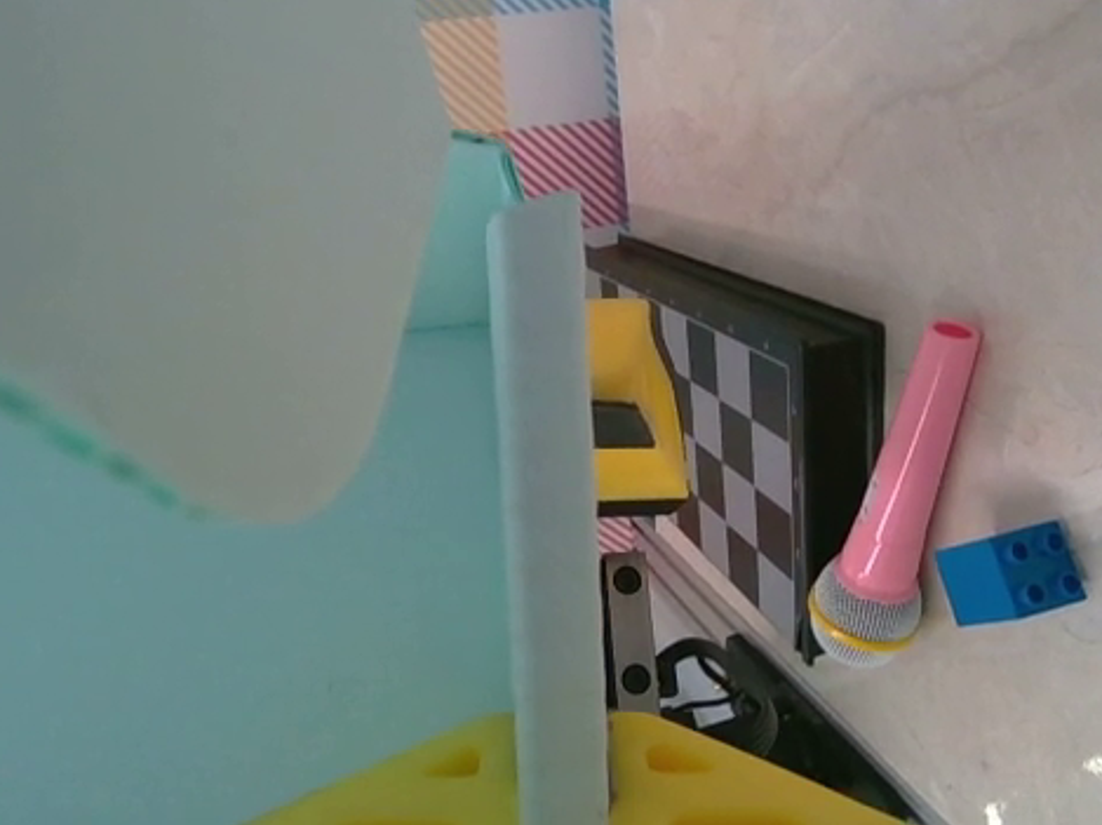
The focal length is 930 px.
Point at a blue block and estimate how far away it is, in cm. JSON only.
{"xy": [1018, 574], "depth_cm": 34.1}
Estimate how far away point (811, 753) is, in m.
0.558
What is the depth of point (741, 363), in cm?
49.4
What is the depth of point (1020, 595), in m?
0.337
